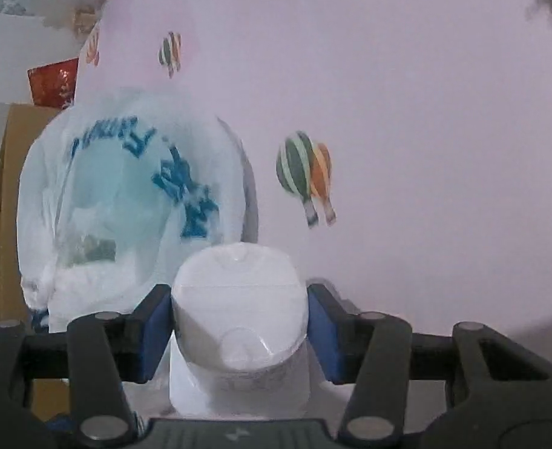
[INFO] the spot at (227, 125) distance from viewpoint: 28 centimetres
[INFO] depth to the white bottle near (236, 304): 14 centimetres
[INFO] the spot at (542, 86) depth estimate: 14 centimetres
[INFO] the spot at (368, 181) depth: 20 centimetres
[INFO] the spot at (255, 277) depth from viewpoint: 15 centimetres
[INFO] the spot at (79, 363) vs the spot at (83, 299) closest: The spot at (79, 363)
